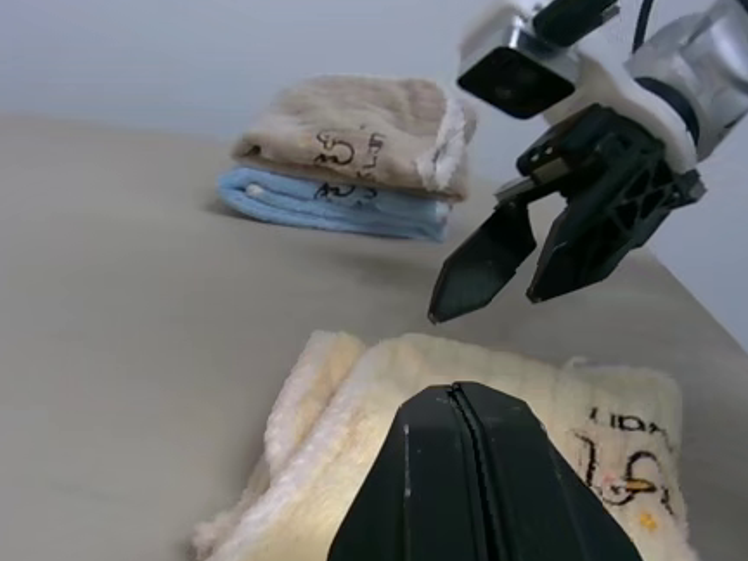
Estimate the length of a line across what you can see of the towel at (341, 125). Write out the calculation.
Actual size ≈ 13.6 cm
Edges: (262, 114), (466, 144)
Apparent size = √((466 − 262)² + (144 − 114)²) = 206 px
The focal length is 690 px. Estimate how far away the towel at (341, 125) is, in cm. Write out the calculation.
Distance from the camera = focal length × actual size / apparent size = 690 × 13.6 / 206 = 45.6 cm
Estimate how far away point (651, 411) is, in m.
0.251
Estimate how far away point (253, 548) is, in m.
0.177
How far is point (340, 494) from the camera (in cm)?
18.7
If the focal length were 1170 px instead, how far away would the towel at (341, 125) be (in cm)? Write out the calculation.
Distance from the camera = focal length × actual size / apparent size = 1170 × 13.6 / 206 = 77.2 cm
